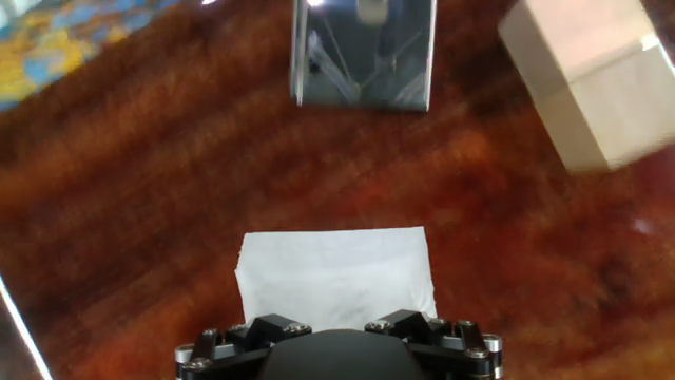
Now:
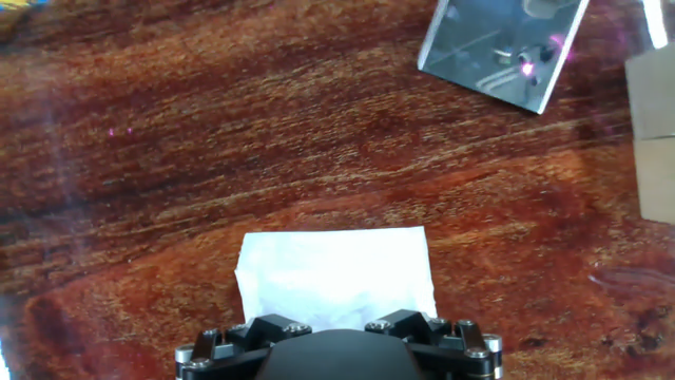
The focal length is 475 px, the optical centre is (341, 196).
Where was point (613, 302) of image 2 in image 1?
[568, 262]
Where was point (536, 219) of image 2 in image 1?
[460, 203]
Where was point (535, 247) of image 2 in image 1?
[469, 230]
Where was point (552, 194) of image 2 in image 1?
[468, 175]
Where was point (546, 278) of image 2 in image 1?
[492, 259]
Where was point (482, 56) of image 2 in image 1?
[354, 70]
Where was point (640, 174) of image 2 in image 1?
[547, 129]
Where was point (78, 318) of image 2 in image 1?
out of view
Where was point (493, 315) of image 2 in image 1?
[451, 312]
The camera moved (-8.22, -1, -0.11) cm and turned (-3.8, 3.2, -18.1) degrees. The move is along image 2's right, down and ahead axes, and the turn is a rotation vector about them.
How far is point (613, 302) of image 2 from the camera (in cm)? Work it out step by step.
In image 1: (568, 262)
Lens distortion: small
Without the rotation = (568, 262) rotated by (3.8, -3.2, 18.1) degrees = (509, 290)
Parallax in x = 509 - 613 = -104 px
Pixels from centre = 509 - 341 = 168 px
Depth = (focal length × move right - pixels from centre × move ahead) / parallax = (475 × (-8.22) - 168 × (-0.11)) / (-104) = (-3904.5 - (-18.48)) / (-104) = -3886.02 / (-104) = 37.4 cm
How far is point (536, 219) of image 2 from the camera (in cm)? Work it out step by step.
In image 1: (460, 203)
Lens distortion: small
Without the rotation = (460, 203) rotated by (3.8, -3.2, 18.1) degrees = (429, 204)
Parallax in x = 429 - 536 = -107 px
Pixels from centre = 429 - 341 = 88 px
Depth = (focal length × move right - pixels from centre × move ahead) / parallax = (475 × (-8.22) - 88 × (-0.11)) / (-107) = (-3904.5 - (-9.68)) / (-107) = -3894.82 / (-107) = 36.4 cm
